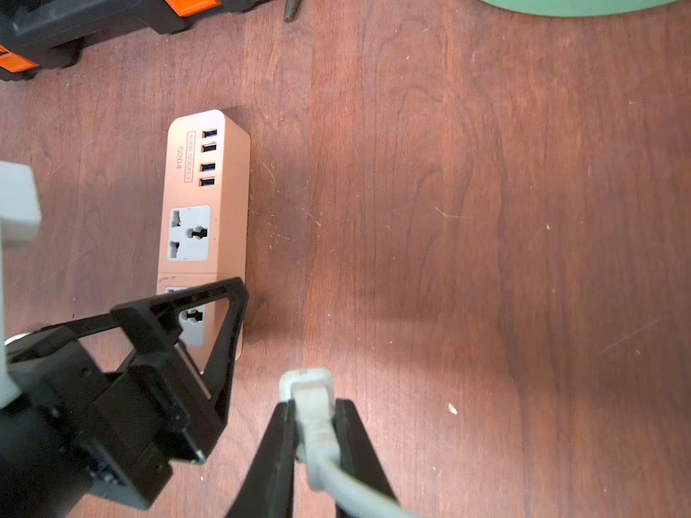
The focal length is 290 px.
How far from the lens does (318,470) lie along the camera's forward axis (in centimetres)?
6.9

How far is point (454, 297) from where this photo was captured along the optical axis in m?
0.170

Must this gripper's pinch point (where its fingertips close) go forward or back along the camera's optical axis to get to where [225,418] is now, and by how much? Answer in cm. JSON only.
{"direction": "forward", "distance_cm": 3.4}

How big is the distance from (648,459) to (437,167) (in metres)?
0.162

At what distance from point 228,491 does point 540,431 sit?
0.629ft

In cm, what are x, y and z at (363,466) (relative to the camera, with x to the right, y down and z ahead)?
(0.4, 4.4, 6.8)

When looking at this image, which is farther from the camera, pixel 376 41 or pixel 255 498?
pixel 376 41

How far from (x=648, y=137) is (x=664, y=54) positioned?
4.2 centimetres

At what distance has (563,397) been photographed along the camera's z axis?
6.07 inches

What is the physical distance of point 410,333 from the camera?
0.571 feet

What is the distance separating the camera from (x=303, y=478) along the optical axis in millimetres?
179

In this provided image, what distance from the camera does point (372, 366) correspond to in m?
0.177

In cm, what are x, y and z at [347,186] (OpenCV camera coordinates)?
(0.0, -4.5, 19.3)

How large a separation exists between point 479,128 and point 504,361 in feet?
0.399

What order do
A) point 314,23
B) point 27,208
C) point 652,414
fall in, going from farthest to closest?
point 314,23 → point 652,414 → point 27,208

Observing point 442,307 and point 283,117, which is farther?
point 283,117

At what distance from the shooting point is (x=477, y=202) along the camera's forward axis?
0.172 m

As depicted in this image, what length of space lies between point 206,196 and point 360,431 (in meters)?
0.162

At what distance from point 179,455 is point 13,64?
0.397 m

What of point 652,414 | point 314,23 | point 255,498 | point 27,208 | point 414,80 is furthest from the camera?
point 314,23

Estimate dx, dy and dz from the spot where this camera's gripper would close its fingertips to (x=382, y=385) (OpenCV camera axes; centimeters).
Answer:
(2.9, 2.0, 8.0)

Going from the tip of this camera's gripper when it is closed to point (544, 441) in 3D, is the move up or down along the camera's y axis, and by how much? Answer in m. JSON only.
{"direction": "down", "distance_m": 0.035}

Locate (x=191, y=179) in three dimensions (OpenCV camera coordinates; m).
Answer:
(-0.104, -0.050, 0.186)

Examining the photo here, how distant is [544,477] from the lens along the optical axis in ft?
0.502

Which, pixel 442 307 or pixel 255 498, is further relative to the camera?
pixel 442 307

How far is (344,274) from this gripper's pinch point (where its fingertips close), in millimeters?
101

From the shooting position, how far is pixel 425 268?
17.5 cm
